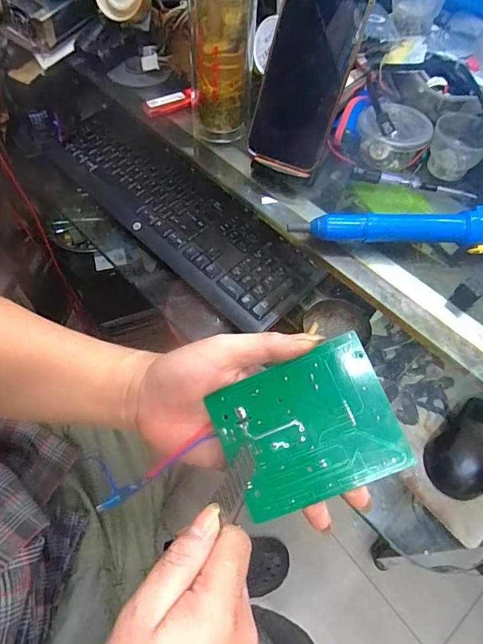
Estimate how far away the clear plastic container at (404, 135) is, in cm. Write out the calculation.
Edge pixels: (357, 132), (433, 132)
Real size ≈ 8.6 cm
Size in the image = 433 − 357 = 76 px
Focal length ≈ 420 px
Depth = focal length × real size ÷ size in the image = 420 × 8.6 ÷ 76 = 47.5 cm
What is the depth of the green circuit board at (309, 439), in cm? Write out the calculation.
Edge pixels: (227, 464), (386, 395)
Real size ≈ 11.5 cm
Size in the image = √((386 − 227)² + (464 − 395)²) = 173 px
Depth = focal length × real size ÷ size in the image = 420 × 11.5 ÷ 173 = 27.9 cm
